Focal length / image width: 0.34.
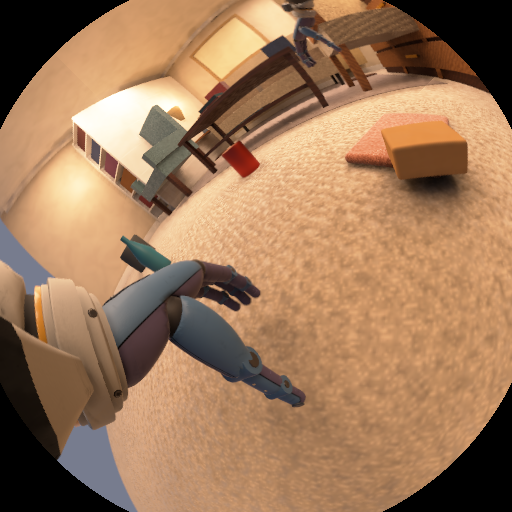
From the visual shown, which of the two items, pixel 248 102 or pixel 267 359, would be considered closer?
pixel 267 359

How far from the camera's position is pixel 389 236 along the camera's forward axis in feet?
0.581

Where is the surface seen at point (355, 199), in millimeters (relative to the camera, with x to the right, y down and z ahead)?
(170, -96, 249)

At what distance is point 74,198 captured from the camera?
1439mm

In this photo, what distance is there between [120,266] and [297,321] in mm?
2763

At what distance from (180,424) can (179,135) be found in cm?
236.9

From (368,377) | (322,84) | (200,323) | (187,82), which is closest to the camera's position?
(200,323)

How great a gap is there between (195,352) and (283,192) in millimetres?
414

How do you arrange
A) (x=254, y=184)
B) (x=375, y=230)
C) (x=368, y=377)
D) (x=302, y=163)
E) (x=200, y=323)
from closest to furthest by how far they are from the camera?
(x=200, y=323) < (x=368, y=377) < (x=375, y=230) < (x=302, y=163) < (x=254, y=184)

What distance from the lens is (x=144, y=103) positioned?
5.321ft

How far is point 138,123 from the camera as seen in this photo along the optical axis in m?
1.614

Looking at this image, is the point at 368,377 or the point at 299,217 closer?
the point at 368,377

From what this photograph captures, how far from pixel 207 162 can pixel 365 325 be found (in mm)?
1679

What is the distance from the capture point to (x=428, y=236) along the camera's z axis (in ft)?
0.443

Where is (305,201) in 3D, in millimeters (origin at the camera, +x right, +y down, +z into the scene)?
(103, -113, 336)

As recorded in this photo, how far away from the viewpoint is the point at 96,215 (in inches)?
69.05

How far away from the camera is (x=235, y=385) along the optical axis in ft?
0.648

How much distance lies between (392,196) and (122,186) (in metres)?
3.108

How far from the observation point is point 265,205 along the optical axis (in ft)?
1.433

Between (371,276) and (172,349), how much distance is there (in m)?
0.434

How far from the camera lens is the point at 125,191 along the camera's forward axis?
2.038 metres

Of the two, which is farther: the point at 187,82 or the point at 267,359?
the point at 187,82

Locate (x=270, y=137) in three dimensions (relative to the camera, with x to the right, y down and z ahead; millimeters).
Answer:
(98, -798, 967)
